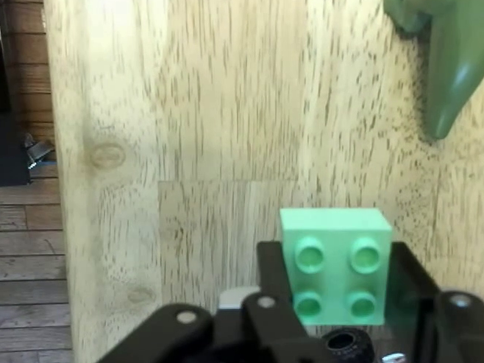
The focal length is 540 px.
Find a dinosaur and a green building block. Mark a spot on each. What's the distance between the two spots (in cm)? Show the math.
Dinosaur: pixel (469, 24), depth: about 19.0 cm
Green building block: pixel (340, 268), depth: about 15.9 cm
Difference in the image plane: about 9.7 cm
Depth difference = 19.0 - 15.9 = 3.1 cm
Total distance = sqrt(difference in the image plane^2 + depth difference^2) = sqrt(9.7^2 + 3.1^2) = 10.2 cm
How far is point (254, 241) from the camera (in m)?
0.256
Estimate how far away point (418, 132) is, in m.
0.250
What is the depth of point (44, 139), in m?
1.136
